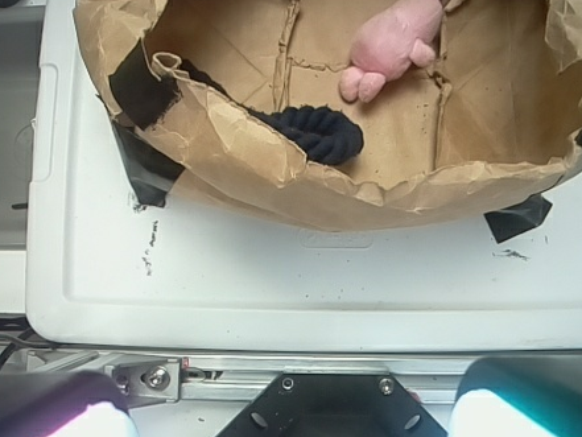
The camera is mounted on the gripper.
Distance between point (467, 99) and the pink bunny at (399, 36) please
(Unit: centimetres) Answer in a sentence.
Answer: I'd say 6.9 centimetres.
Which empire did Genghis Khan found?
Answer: the Mongol Empire
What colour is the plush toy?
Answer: pink
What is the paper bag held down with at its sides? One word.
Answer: tape
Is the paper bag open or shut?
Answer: open
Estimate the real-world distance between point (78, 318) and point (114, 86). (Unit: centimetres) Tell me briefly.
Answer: Close to 17.5 centimetres.
